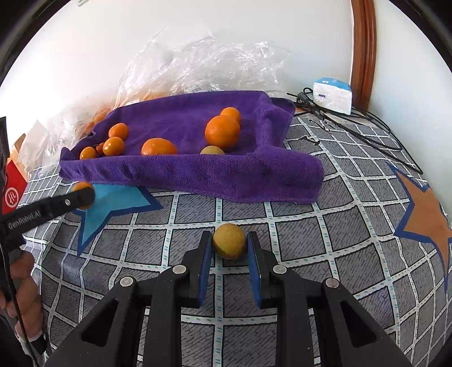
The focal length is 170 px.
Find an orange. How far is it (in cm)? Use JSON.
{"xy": [222, 131], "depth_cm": 17.9}
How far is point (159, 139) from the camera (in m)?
0.170
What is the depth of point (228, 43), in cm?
31.2
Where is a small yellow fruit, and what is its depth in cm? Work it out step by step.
Position in the image: (229, 240)
Edge pixels: (229, 223), (229, 259)
Size in the image = 259 - 223 = 36 px
True size ≈ 2.4 cm
Depth = focal length * true size / size in the image = 170 * 2.4 / 36 = 11.3 cm
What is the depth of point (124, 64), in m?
0.329
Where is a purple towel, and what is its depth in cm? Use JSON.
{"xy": [261, 171], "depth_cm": 13.7}
